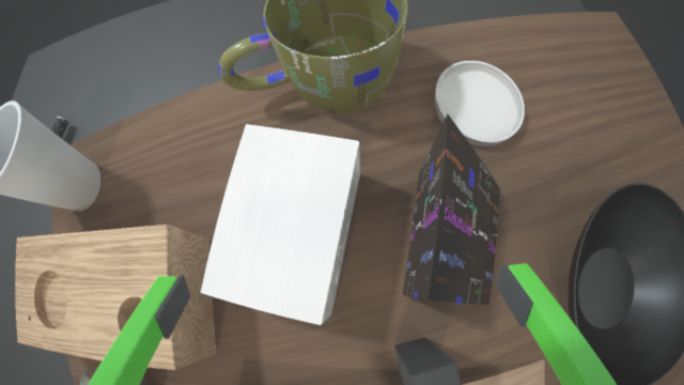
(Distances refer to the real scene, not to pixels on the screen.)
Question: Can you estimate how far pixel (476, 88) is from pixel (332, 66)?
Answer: around 13 cm

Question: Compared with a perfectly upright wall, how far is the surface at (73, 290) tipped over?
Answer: around 90°

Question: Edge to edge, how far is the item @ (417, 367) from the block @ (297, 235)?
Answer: around 4 cm

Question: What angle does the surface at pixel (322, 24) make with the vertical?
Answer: around 8°

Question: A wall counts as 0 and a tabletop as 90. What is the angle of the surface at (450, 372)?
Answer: around 89°

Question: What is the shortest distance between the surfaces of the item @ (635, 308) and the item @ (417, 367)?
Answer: around 8 cm

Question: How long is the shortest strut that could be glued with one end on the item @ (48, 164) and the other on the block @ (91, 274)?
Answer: around 3 cm

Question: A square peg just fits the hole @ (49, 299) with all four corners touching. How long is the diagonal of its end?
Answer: around 4 cm

